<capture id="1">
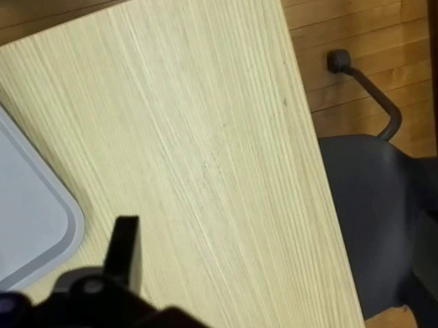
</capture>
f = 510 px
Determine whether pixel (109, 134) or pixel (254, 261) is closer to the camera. pixel (109, 134)
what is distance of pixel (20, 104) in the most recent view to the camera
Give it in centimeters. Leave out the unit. 55.8
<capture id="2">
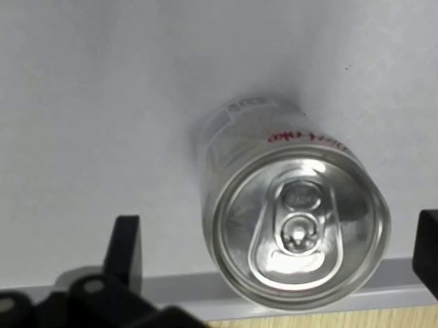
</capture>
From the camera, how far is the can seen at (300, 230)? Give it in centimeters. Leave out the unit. 15.4
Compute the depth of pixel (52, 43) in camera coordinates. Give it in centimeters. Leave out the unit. 23.6
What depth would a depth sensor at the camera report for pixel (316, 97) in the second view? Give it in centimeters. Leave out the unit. 25.2
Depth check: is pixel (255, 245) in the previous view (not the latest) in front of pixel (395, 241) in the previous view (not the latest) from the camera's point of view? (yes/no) Yes
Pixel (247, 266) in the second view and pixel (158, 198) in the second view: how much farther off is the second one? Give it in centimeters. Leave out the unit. 10.1
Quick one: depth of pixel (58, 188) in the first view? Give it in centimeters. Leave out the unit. 58.1
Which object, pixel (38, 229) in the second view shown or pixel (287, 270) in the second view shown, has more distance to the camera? pixel (38, 229) in the second view shown
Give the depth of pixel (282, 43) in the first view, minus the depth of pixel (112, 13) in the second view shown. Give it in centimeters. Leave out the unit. 38.5
